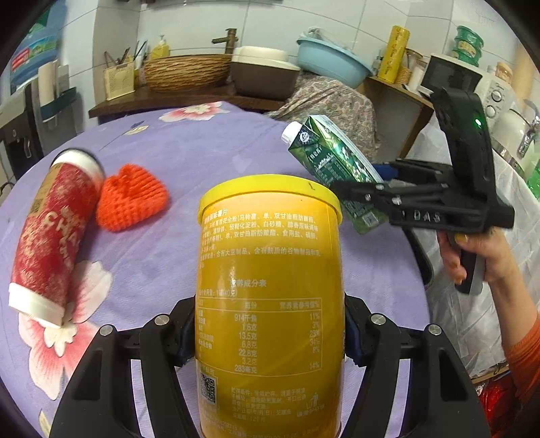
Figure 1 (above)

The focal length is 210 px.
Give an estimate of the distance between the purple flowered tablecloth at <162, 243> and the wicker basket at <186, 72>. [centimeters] 66.5 centimeters
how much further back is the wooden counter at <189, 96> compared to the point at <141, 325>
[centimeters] 42.9 centimeters
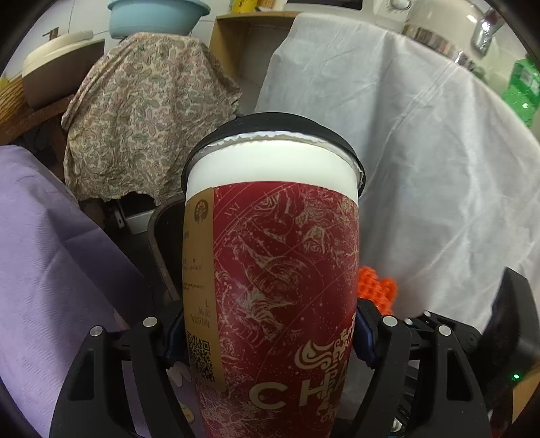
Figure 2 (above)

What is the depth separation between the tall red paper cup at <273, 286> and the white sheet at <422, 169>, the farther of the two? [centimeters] 12.8 centimeters
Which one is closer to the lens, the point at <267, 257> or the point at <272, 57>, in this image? The point at <267, 257>
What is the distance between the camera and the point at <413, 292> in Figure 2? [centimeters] 20.8 centimeters
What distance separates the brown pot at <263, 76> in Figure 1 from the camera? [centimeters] 53.1 centimeters
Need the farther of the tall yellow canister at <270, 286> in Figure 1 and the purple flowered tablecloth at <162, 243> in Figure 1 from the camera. The purple flowered tablecloth
